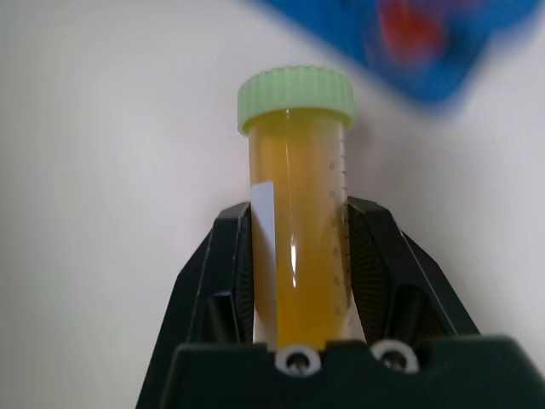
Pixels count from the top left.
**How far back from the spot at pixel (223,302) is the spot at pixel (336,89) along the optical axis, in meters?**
About 0.023 meters

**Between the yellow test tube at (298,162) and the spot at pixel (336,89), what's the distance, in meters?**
About 0.021 meters

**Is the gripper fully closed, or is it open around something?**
Partly open, around a tube

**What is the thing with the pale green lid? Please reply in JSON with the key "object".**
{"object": "capped plastic tube"}

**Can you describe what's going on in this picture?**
A black gripper has its two jaws on either side of a clear tube with a pale green cap and yellow-orange contents. The background is a plain, pale surface. A blurry blue object with a red patch is partly visible at the top right.

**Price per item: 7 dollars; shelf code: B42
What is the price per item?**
7 dollars

